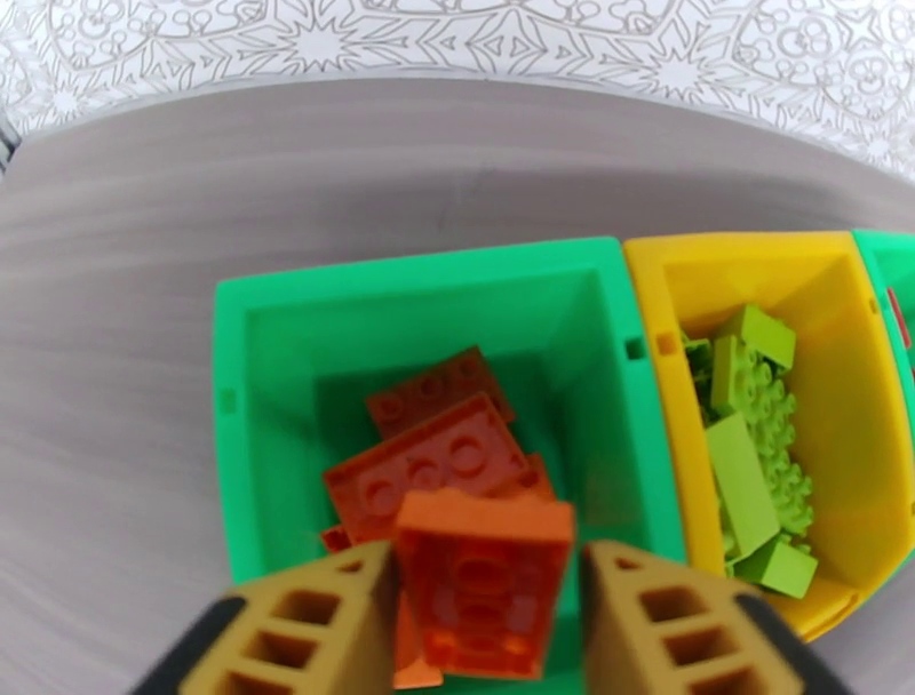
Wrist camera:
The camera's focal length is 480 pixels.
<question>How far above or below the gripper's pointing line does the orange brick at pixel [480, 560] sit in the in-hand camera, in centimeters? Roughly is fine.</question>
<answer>Move 1 cm up.</answer>
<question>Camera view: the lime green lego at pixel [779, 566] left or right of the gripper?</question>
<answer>The answer is right.</answer>
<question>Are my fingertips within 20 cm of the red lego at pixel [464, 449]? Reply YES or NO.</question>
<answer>YES.</answer>
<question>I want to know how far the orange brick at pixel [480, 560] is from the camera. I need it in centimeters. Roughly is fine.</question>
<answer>About 8 cm from the camera.</answer>
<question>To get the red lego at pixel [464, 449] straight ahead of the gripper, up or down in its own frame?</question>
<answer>In the gripper's own frame, the vertical direction toward the red lego at pixel [464, 449] is down.</answer>
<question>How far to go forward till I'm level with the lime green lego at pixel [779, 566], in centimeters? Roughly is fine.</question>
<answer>3 cm forward.</answer>
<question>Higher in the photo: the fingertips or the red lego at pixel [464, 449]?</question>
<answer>In the photo, the red lego at pixel [464, 449] appears higher than the fingertips.</answer>
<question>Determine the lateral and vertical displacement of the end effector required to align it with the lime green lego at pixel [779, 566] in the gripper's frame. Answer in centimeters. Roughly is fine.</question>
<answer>The gripper should go 12 cm right and 7 cm down.</answer>
